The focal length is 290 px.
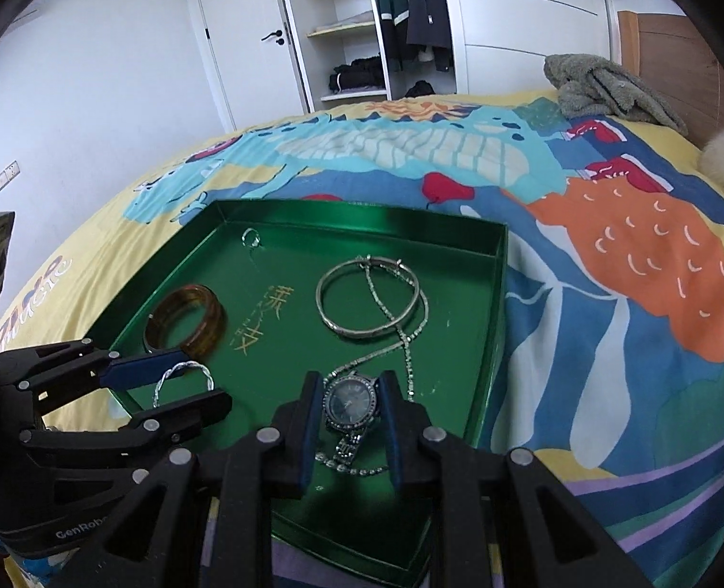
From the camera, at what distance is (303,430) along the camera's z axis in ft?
0.268

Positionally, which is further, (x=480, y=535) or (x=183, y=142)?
(x=183, y=142)

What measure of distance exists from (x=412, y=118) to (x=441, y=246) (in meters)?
0.478

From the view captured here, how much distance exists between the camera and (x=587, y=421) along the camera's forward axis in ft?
0.343

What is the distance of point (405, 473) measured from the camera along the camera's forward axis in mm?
67

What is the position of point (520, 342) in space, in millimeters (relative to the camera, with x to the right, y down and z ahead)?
(88, 27, 145)

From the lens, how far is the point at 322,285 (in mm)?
209

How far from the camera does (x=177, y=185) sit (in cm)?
49.6

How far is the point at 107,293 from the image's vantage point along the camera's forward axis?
10.49 inches

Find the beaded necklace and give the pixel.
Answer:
(406,333)

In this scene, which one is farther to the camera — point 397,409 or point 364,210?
point 364,210

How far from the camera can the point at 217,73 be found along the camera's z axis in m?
1.631

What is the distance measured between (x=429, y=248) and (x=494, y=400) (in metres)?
0.129

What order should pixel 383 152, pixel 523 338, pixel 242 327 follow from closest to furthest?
pixel 523 338
pixel 242 327
pixel 383 152

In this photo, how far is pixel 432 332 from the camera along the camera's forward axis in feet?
0.570

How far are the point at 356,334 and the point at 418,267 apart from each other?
7.3cm

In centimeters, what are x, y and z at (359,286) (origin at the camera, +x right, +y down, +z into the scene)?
(-0.2, -0.6, 20.9)

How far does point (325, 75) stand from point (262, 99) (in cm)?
70.4

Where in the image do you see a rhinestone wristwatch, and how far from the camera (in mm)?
[349, 403], 111 mm
